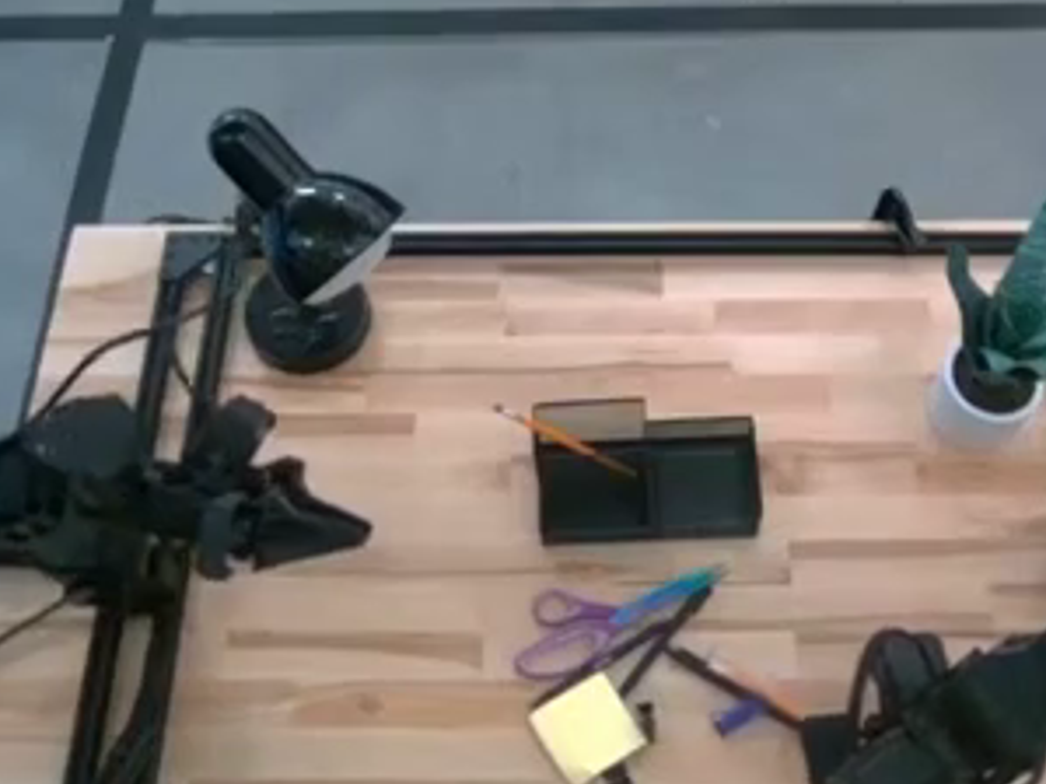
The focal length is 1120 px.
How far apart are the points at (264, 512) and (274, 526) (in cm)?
2.5
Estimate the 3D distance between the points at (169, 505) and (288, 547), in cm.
8.9
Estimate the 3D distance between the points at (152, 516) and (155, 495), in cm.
1.6
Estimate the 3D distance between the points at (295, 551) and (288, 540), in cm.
1.0
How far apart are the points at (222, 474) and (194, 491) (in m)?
0.025
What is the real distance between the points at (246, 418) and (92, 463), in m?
0.112
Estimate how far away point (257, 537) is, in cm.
78.7
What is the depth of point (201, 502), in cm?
80.1
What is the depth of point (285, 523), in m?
0.808
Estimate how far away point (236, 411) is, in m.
0.801
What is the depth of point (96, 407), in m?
0.740
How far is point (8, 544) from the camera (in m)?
0.894
